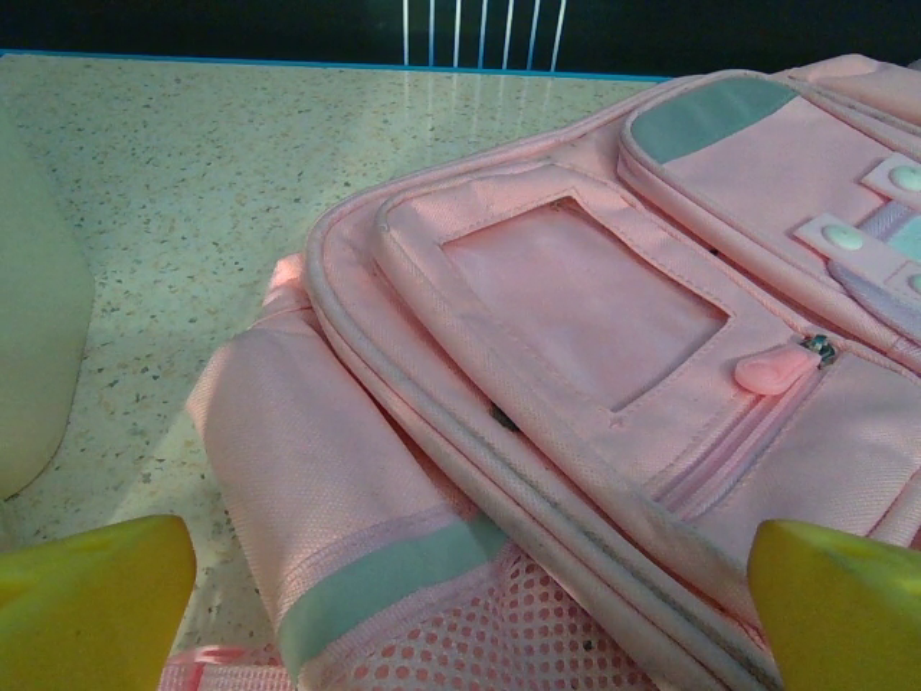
Q: Tell me whether the jaws would still fall short of the bag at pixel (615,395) once pushed 1.6 inches along their axis.
A: yes
Q: Do I correct left or right to get aligned with the bag?
A: right
